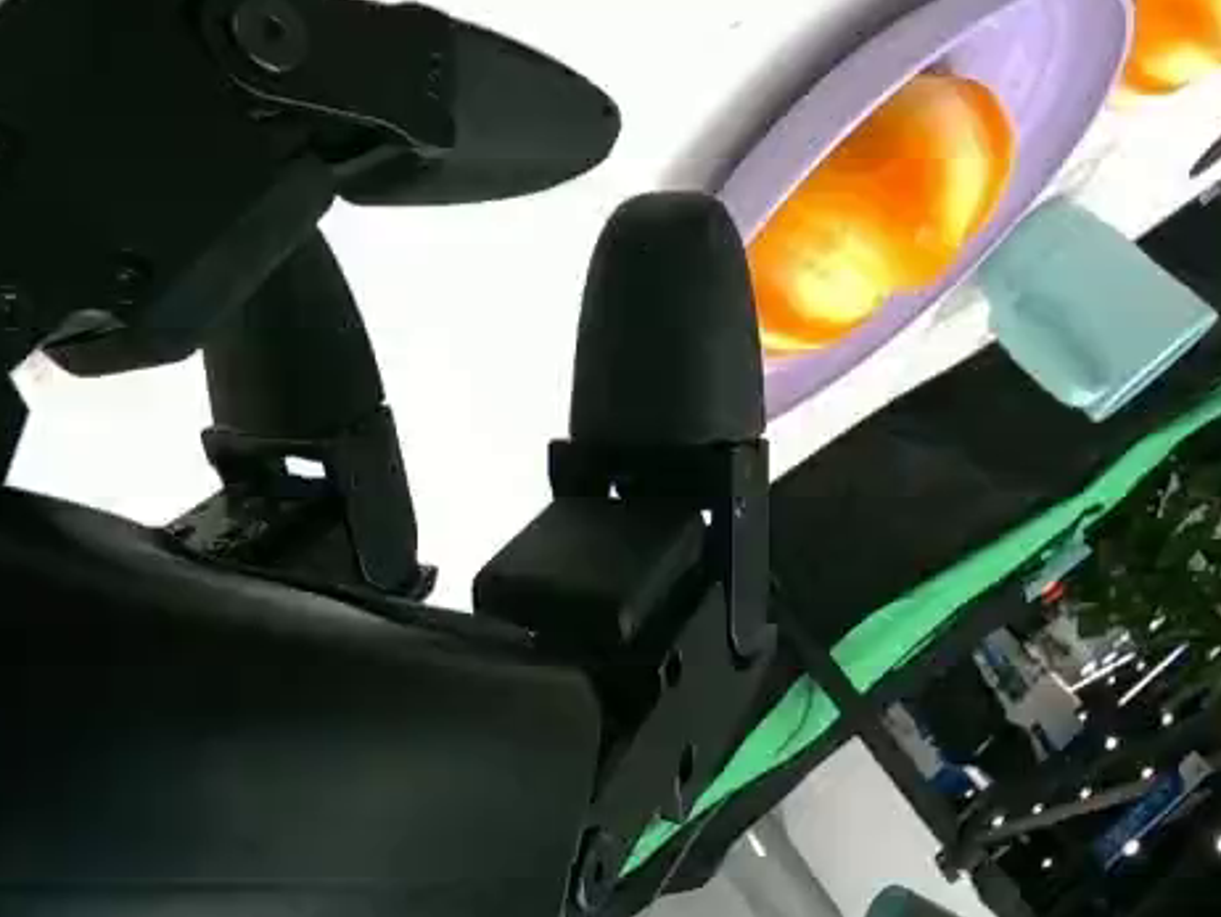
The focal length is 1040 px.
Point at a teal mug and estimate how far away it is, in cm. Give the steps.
Pixel: (1087, 307)
Edge pixels: (1029, 373), (1139, 248)
Size in pixels = sqrt((1139 - 1029)**2 + (373 - 248)**2) = 167 px
Physical size ~ 8.4 cm
Distance = focal length * physical size / size in pixels = 1040 * 8.4 / 167 = 52.3 cm
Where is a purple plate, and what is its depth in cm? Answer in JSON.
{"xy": [1039, 40], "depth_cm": 33.2}
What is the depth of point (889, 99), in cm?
27.5
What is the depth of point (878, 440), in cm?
96.8
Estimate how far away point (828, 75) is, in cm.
26.4
